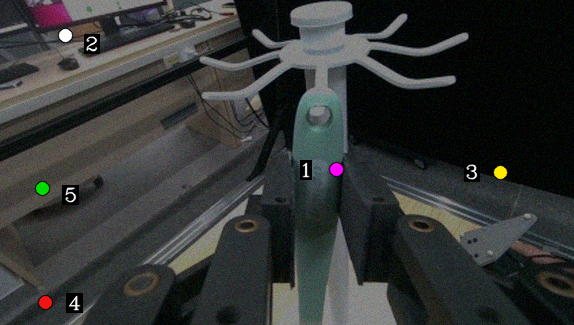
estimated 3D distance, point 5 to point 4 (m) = 0.47
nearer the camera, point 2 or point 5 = point 5
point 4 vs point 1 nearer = point 1
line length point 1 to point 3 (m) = 1.43
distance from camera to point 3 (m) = 1.24
